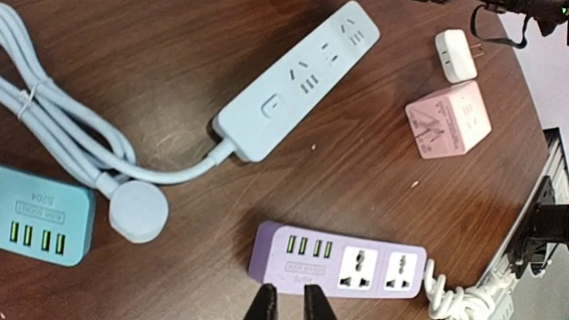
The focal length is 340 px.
### How far is the light blue power strip at x=16, y=211 in front of your fingers, counting only the gripper's forward direction?
a. 29 mm
b. 149 mm
c. 51 mm
d. 87 mm
c.

### left or right of the jaws: the light blue power strip at x=16, y=211
a. left
b. right
a.

### distance left right from fingers to the pink charger at x=448, y=119?
a. 147 mm to the right
b. 147 mm to the left
a.

### How much further along its pointing direction must the tool tip go to reach the level of the pink charger at x=448, y=119?
a. 203 mm
b. 43 mm
c. 93 mm
d. 442 mm
a.

